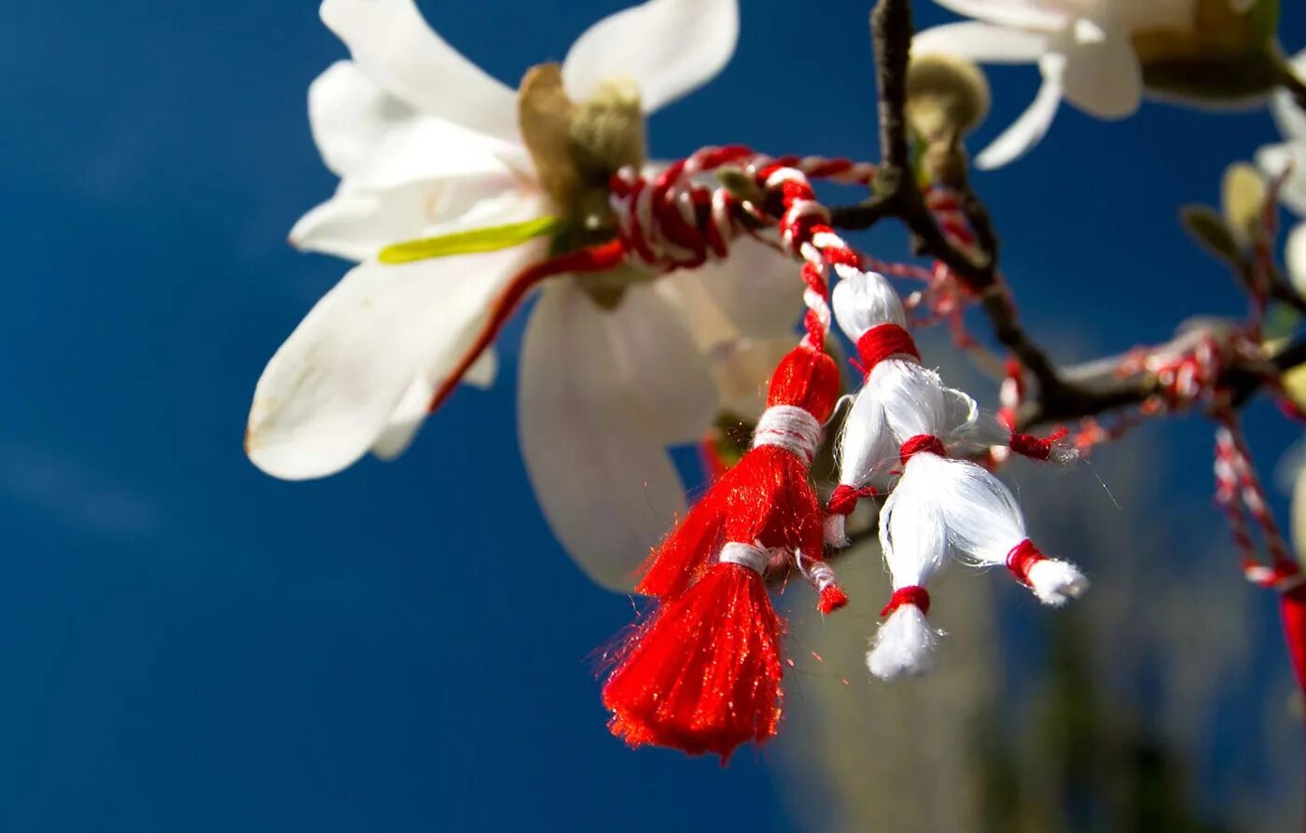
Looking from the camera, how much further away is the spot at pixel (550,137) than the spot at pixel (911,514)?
Estimated 11.1 centimeters.

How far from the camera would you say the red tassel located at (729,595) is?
About 21.2 centimeters from the camera.

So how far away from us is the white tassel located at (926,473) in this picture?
About 20.6 centimeters.

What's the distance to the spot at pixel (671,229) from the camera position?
I'd estimate 30.0 centimeters.

